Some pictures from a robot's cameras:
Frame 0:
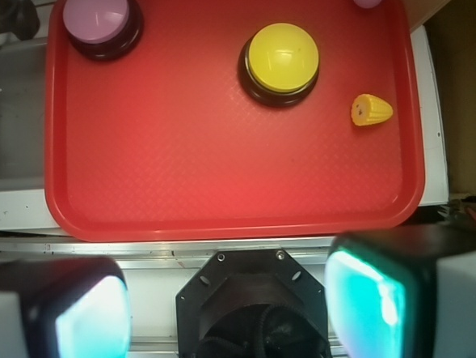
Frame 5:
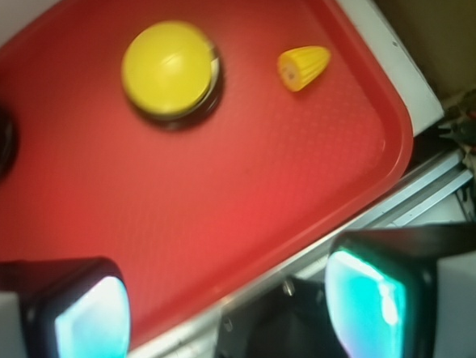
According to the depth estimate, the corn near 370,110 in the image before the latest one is 27 cm from the camera.
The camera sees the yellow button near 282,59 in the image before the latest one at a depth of 26 cm.
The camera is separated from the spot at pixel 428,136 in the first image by 31 cm.
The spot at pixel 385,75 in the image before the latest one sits 31 cm from the camera.
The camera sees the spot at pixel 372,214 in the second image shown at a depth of 23 cm.
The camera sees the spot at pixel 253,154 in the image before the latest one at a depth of 29 cm.
